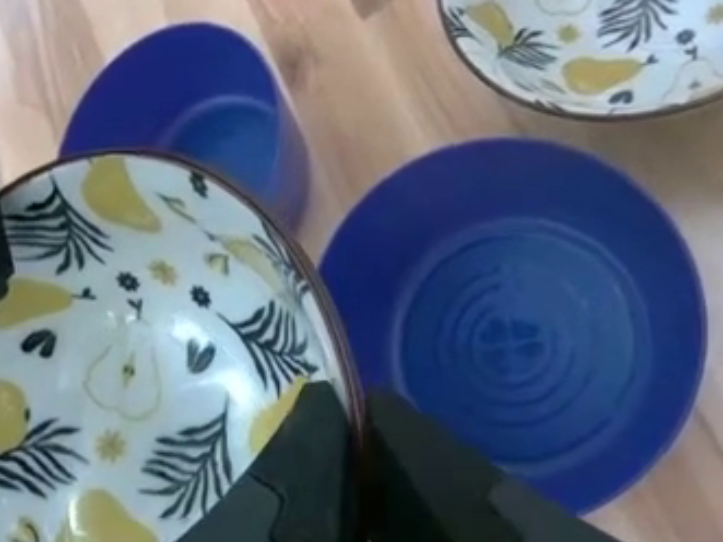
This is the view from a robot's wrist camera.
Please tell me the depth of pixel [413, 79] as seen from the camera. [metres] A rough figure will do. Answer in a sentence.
Pixel [413, 79] sits 0.30 m from the camera.
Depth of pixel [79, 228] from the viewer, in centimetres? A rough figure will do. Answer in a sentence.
The camera is separated from pixel [79, 228] by 14 cm.
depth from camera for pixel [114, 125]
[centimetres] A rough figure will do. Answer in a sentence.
Pixel [114, 125] sits 32 cm from the camera.
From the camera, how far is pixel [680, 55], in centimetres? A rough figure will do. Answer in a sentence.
Pixel [680, 55] appears at a camera distance of 25 cm.
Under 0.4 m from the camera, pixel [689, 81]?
yes
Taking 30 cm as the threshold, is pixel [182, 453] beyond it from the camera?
no
